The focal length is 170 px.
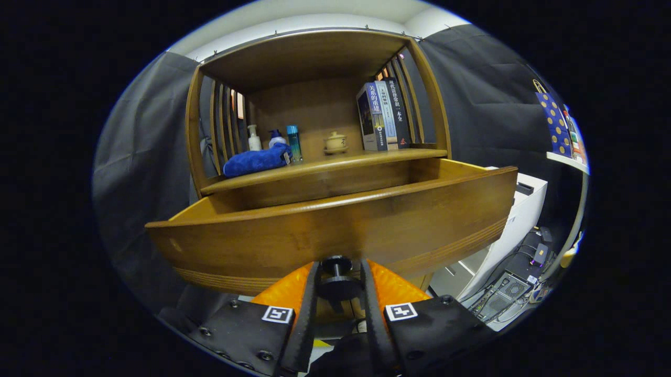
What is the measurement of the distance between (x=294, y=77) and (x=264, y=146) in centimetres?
34.9

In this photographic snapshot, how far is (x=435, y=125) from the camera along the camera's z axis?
327 millimetres

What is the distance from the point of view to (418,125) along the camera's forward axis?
15.77 inches

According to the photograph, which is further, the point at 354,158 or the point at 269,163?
the point at 269,163

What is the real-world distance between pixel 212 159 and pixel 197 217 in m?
0.970

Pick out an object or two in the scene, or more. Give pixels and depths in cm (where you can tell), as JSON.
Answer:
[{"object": "white bottle", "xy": [254, 139], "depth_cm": 56.2}, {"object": "small lidded cup", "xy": [335, 142], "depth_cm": 55.7}, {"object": "white shelf", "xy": [569, 161]}, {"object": "blue rolled cloth", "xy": [256, 160], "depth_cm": 39.4}, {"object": "dark round knob", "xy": [338, 277]}, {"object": "computer case", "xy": [506, 290]}]

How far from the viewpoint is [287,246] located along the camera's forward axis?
14.7 cm

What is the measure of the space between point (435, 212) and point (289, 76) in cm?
69.5

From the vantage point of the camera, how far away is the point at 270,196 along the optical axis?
0.484m

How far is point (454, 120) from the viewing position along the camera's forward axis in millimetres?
1036

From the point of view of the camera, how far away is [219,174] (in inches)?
15.00

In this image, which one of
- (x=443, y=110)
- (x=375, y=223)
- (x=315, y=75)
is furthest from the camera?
(x=315, y=75)

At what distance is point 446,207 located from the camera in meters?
0.152

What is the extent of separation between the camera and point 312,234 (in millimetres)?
145

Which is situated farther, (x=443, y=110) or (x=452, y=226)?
(x=443, y=110)

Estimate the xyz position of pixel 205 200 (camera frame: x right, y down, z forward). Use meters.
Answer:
(-0.285, 0.011, 0.281)

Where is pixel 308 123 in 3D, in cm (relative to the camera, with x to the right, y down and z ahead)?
(-12.5, -32.6, 61.7)

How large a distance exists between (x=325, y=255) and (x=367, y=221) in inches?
2.17
